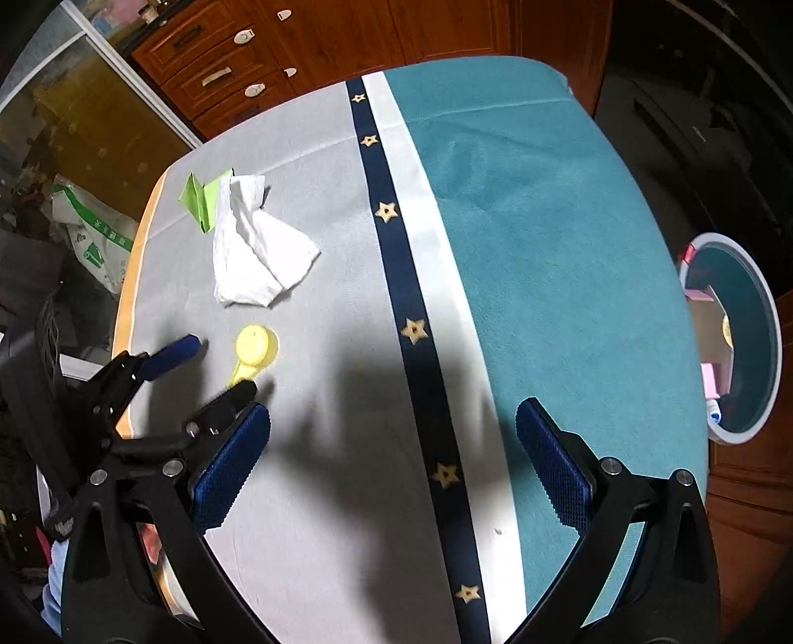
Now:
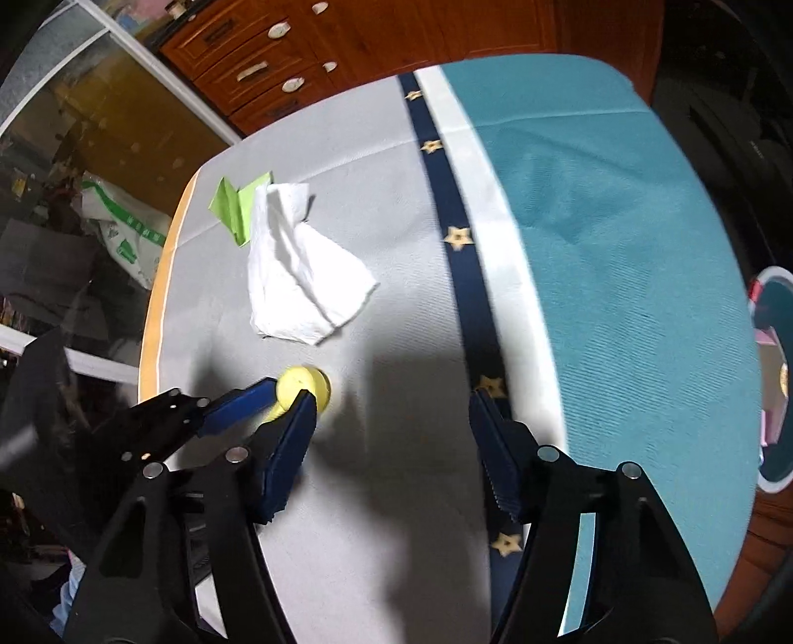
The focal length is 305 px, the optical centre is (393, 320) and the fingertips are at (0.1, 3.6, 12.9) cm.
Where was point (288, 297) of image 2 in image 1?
[247, 263]
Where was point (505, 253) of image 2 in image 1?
[426, 221]
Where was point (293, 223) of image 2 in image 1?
[251, 209]
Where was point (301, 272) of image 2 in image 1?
[257, 246]
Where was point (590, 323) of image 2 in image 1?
[502, 273]
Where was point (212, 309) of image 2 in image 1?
[179, 293]
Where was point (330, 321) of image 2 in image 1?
[281, 284]
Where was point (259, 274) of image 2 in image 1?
[222, 248]
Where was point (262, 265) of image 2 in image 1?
[225, 240]
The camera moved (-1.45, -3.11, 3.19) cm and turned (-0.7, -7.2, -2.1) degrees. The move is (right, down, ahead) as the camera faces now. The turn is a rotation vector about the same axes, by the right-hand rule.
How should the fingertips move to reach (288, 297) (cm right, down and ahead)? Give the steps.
Match in image 1: (247, 263)
Lens distortion: too large to triangulate
Estimated depth ≈ 17.2 cm
Right of the camera ≈ -6.1 cm
Down from the camera ≈ -1.4 cm
From the fingertips = (right, down, depth) − fingertips = (-6.1, -1.4, 17.2) − (0.1, 3.6, 12.9) = (-6.2, -5.0, 4.3) cm
Is that point where the fingertips would close? no
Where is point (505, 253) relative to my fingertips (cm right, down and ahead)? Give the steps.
Match in image 1: (426, 221)
Lens distortion: too large to triangulate
Estimated depth ≈ 16.8 cm
Right of the camera ≈ 6.6 cm
Down from the camera ≈ -3.9 cm
From the fingertips = (right, down, depth) − fingertips = (6.6, -3.9, 16.8) − (0.1, 3.6, 12.9) = (6.5, -7.5, 3.9) cm
Is that point where the fingertips would close? no
